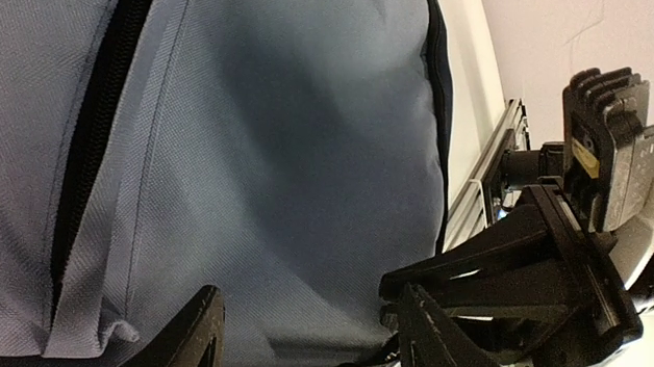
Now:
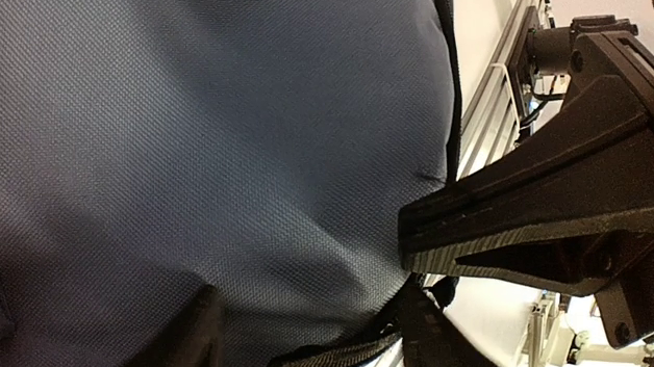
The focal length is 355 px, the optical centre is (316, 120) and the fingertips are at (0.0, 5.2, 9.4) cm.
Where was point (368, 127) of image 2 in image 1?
[384, 230]
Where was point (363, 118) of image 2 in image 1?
[381, 224]
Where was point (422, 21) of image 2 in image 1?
[428, 162]
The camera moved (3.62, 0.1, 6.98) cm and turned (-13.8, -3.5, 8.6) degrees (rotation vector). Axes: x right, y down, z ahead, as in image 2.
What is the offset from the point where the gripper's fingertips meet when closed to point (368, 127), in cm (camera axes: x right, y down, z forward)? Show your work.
In image 1: (384, 230)
Lens distortion: too large to triangulate
Depth by eye ≈ 11.8 cm
Right of the camera = (x − centre x) × depth / focal length = (368 − 316) × 11.8 / 355 = 1.7 cm
Down from the camera = (y − centre y) × depth / focal length = (127 − 120) × 11.8 / 355 = 0.2 cm
From the fingertips = (right, down, depth) − fingertips = (1.7, 0.2, 11.8) − (0.0, 5.2, 9.4) = (1.7, -5.0, 2.4) cm
Between the fingers? no
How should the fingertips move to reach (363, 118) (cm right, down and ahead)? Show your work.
In image 1: (381, 224)
Lens distortion: too large to triangulate
Depth by eye ≈ 11.8 cm
Right of the camera = (x − centre x) × depth / focal length = (363 − 316) × 11.8 / 355 = 1.6 cm
Down from the camera = (y − centre y) × depth / focal length = (118 − 120) × 11.8 / 355 = -0.1 cm
From the fingertips = (right, down, depth) − fingertips = (1.6, -0.1, 11.8) − (0.0, 5.2, 9.4) = (1.6, -5.3, 2.4) cm
Between the fingers? no
